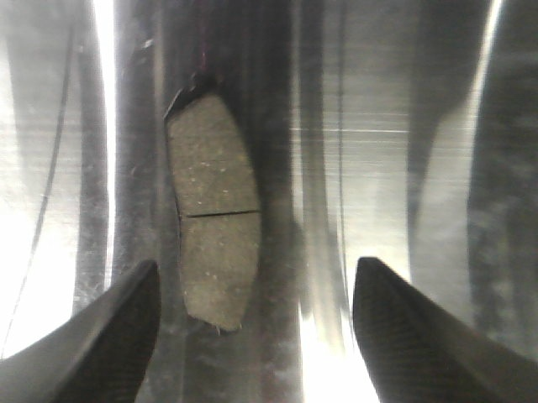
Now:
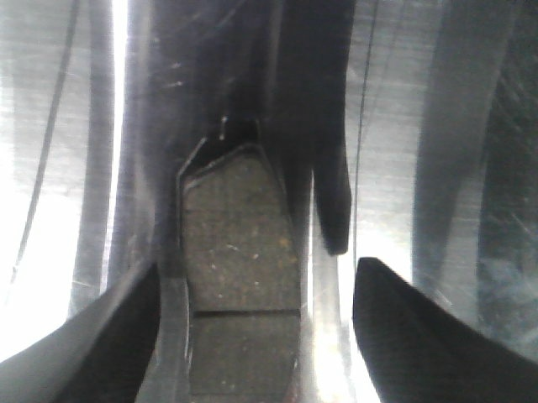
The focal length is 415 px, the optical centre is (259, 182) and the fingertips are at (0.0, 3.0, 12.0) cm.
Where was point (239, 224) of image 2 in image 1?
[209, 146]
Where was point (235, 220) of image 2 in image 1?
[206, 143]
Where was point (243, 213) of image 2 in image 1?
[210, 137]
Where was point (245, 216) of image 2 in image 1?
[212, 139]
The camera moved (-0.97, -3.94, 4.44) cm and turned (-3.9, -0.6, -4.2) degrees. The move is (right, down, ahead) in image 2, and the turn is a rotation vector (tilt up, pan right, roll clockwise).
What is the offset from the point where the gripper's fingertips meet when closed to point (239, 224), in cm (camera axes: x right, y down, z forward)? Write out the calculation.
Same point in image 1: (209, 146)
Lens distortion: small
With the camera's turn undone = (209, 146) rotated by (3.9, 0.6, 4.2) degrees = (217, 114)
Parallax in y = 114 - 224 = -110 px
Pixels from centre = 114 - 182 = -68 px
Depth = (focal length * move down - pixels from centre * move ahead) / parallax = (415 * (-3.94) - (-68) * 4.44) / (-110) = (-1635.1 - (-301.92)) / (-110) = -1333.18 / (-110) = 12.1 cm
Right of the camera = (x - centre x) * depth / focal length = (239 - 259) * 12.1 / 415 = -0.6 cm
Down from the camera = (y - centre y) * depth / focal length = (224 - 182) * 12.1 / 415 = 1.2 cm
From the fingertips = (right, down, depth) - fingertips = (-0.6, 1.2, 12.1) - (0.0, 3.0, 12.0) = (-0.6, -1.8, 0.1) cm
Between the fingers? maybe
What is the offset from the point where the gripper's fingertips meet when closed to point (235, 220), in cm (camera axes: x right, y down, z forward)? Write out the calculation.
Same point in image 1: (206, 143)
Lens distortion: small
With the camera's turn undone = (206, 143) rotated by (3.9, 0.6, 4.2) degrees = (214, 111)
Parallax in y = 111 - 220 = -109 px
Pixels from centre = 111 - 182 = -71 px
Depth = (focal length * move down - pixels from centre * move ahead) / parallax = (415 * (-3.94) - (-71) * 4.44) / (-109) = (-1635.1 - (-315.24)) / (-109) = -1319.86 / (-109) = 12.1 cm
Right of the camera = (x - centre x) * depth / focal length = (235 - 259) * 12.1 / 415 = -0.7 cm
Down from the camera = (y - centre y) * depth / focal length = (220 - 182) * 12.1 / 415 = 1.1 cm
From the fingertips = (right, down, depth) - fingertips = (-0.7, 1.1, 12.1) - (0.0, 3.0, 12.0) = (-0.7, -1.9, 0.1) cm
Between the fingers? maybe
